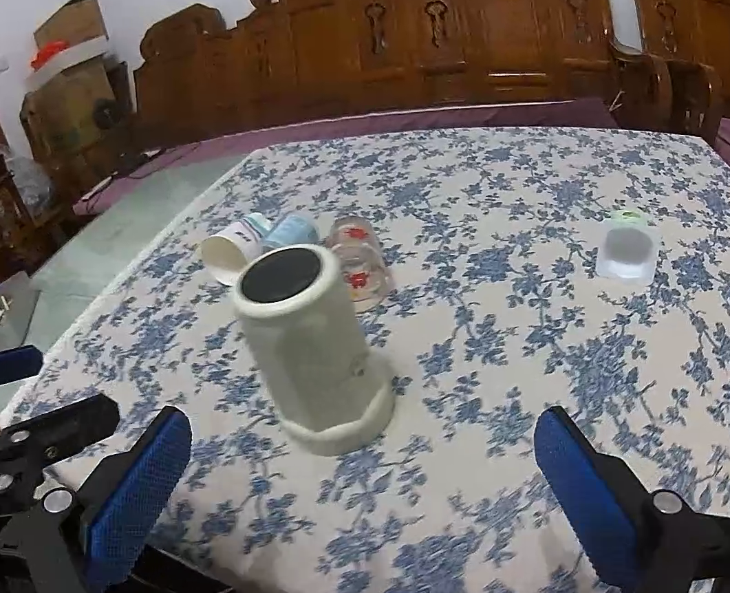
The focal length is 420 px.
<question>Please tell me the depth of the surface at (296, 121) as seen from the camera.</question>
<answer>1.57m</answer>
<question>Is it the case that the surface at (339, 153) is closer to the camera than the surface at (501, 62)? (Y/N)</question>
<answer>Y</answer>
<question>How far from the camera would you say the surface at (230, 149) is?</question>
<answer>1.46m</answer>
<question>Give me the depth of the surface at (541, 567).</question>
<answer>0.20m</answer>
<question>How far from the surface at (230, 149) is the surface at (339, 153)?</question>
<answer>0.85m</answer>
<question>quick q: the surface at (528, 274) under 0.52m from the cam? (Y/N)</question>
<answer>Y</answer>
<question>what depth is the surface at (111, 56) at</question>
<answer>1.74m</answer>
